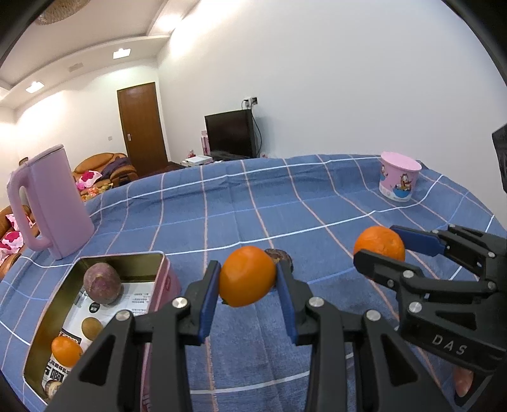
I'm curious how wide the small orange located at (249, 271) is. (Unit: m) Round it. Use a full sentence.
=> The span of the small orange located at (249, 271) from edge to edge is 0.04 m.
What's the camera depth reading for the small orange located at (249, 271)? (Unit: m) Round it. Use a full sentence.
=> The small orange located at (249, 271) sits 0.11 m from the camera.
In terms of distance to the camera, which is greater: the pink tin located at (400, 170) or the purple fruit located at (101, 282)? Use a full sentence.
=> Comparing how far the pink tin located at (400, 170) and the purple fruit located at (101, 282) are from the camera, the farther is the pink tin.
